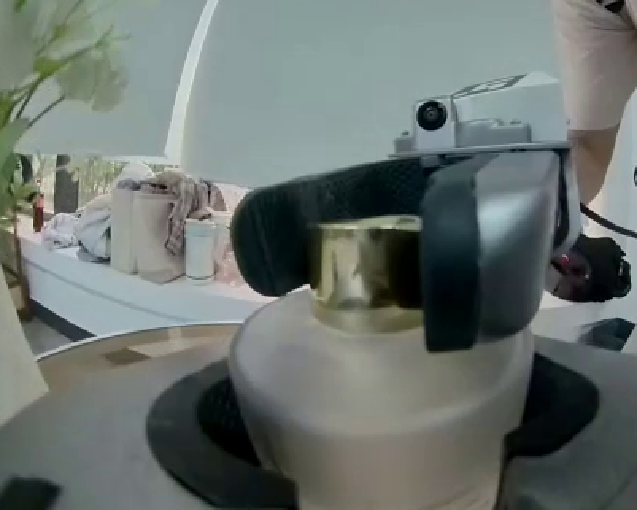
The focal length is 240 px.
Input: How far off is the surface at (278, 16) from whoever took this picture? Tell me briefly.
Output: Its depth is about 67.0 centimetres.
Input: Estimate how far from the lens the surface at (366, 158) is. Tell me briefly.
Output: Roughly 75.6 centimetres from the viewpoint.
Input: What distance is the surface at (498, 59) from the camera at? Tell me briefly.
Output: About 59.0 centimetres.
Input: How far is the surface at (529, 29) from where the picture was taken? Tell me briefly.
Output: That's 51.4 centimetres.
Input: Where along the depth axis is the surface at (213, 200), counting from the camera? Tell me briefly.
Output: 81.9 centimetres.
